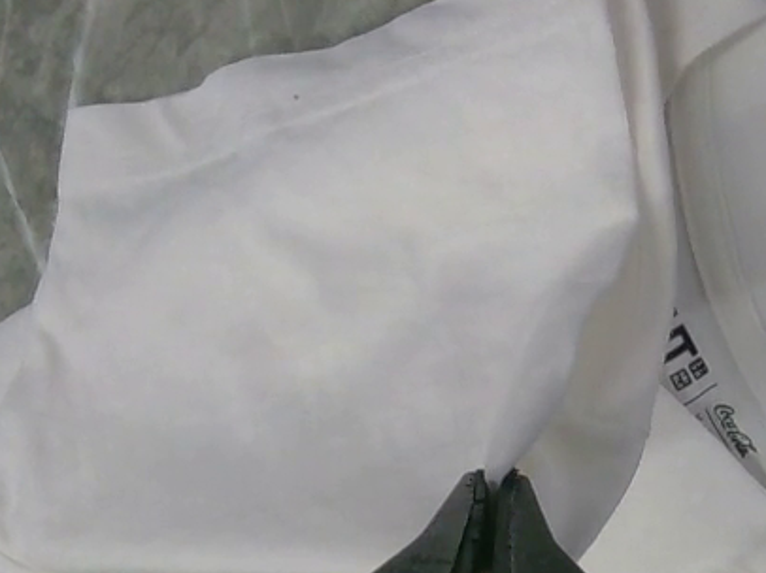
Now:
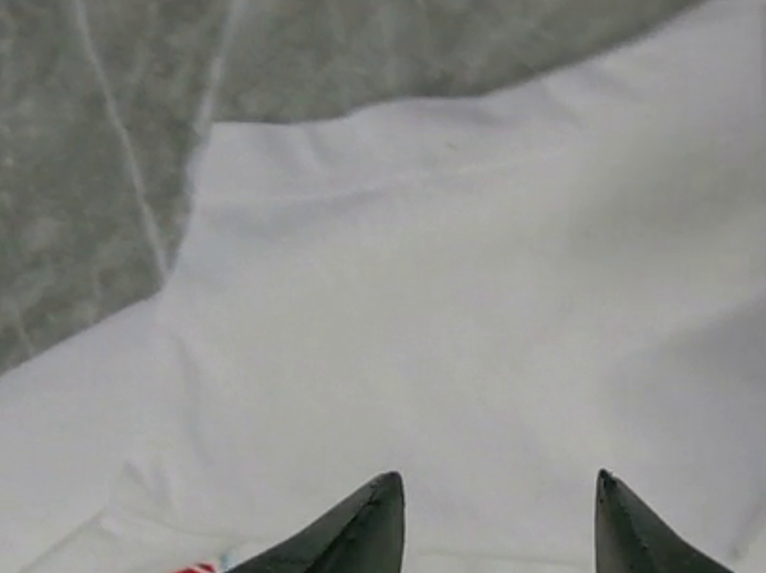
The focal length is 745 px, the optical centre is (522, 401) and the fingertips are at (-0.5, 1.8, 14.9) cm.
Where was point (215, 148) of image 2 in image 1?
[74, 134]
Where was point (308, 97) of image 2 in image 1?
[173, 84]
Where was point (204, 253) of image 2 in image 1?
[74, 245]
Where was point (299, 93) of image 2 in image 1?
[163, 81]
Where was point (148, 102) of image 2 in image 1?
[12, 101]
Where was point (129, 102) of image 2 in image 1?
out of view
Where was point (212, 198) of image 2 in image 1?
[77, 188]
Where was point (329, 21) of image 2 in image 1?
[186, 2]
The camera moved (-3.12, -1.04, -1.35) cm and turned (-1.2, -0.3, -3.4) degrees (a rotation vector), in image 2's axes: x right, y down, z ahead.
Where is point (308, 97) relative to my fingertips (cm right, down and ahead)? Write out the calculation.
Same point in image 1: (173, 84)
Lens distortion: small
Without the rotation = (173, 84) rotated by (1.2, 0.3, 3.4) degrees = (194, 46)
Parallax in x = 194 - 308 = -114 px
Pixels from centre = 194 - 522 = -328 px
Depth = (focal length · move right - pixels from centre · move ahead) / parallax = (745 · (-3.12) - (-328) · (-1.35)) / (-114) = (-2324.4 - 442.8) / (-114) = -2767.2 / (-114) = 24.3 cm
Right of the camera = (x - centre x) · depth / focal length = (308 - 522) · 24.3 / 745 = -7.0 cm
Down from the camera = (y - centre y) · depth / focal length = (97 - 401) · 24.3 / 745 = -9.9 cm
From the fingertips = (right, down, depth) - fingertips = (-7.0, -9.9, 24.3) - (-0.5, 1.8, 14.9) = (-6.5, -11.7, 9.4) cm
Between the fingers? no
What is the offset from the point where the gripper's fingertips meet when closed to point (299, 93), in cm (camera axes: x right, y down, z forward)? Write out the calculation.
Same point in image 1: (163, 81)
Lens distortion: small
Without the rotation = (163, 81) rotated by (1.2, 0.3, 3.4) degrees = (185, 42)
Parallax in x = 185 - 299 = -114 px
Pixels from centre = 185 - 522 = -337 px
Depth = (focal length · move right - pixels from centre · move ahead) / parallax = (745 · (-3.12) - (-337) · (-1.35)) / (-114) = (-2324.4 - 454.95) / (-114) = -2779.35 / (-114) = 24.4 cm
Right of the camera = (x - centre x) · depth / focal length = (299 - 522) · 24.4 / 745 = -7.3 cm
Down from the camera = (y - centre y) · depth / focal length = (93 - 401) · 24.4 / 745 = -10.1 cm
From the fingertips = (right, down, depth) - fingertips = (-7.3, -10.1, 24.4) - (-0.5, 1.8, 14.9) = (-6.8, -11.9, 9.5) cm
Between the fingers? no
